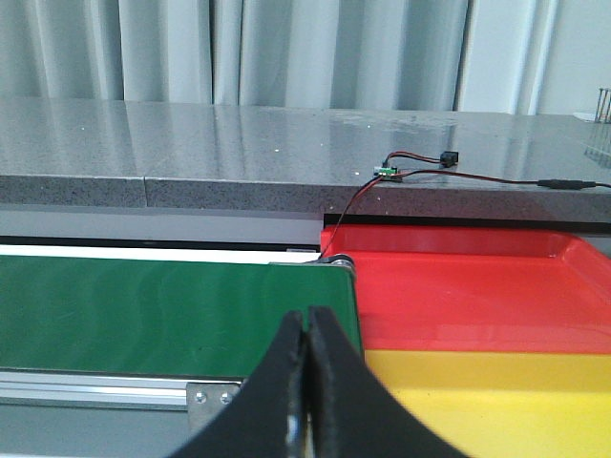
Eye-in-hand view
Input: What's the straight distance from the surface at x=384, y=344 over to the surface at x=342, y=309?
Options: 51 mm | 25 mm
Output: 51 mm
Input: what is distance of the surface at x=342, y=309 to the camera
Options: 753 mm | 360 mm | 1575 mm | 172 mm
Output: 360 mm
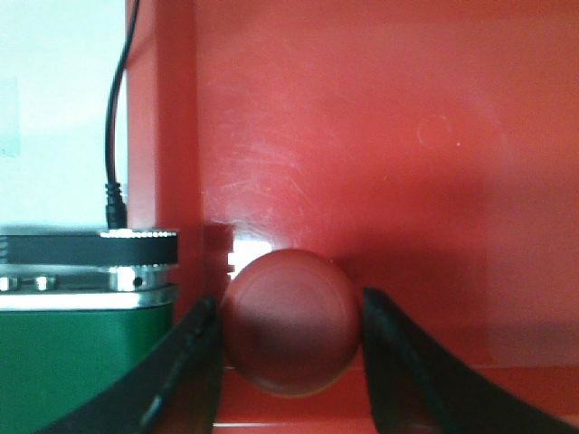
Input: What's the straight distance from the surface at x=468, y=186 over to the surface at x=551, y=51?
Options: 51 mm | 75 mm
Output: 75 mm
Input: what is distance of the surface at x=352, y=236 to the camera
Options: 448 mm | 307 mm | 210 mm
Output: 210 mm
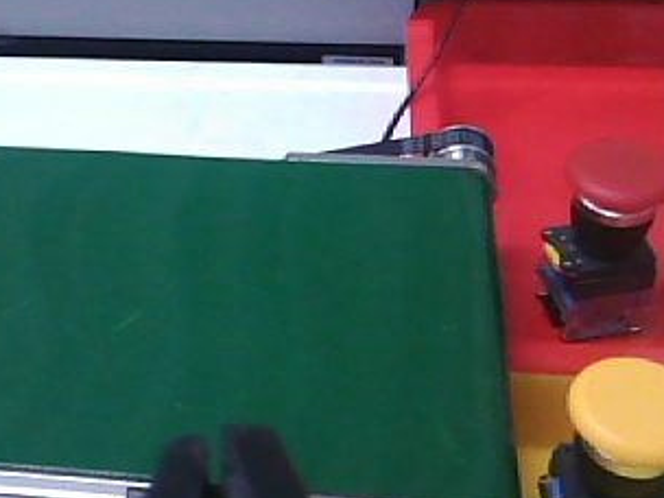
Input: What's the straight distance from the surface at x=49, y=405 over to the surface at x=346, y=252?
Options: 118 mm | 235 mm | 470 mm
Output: 118 mm
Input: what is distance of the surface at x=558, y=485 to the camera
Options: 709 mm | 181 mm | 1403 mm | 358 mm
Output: 358 mm
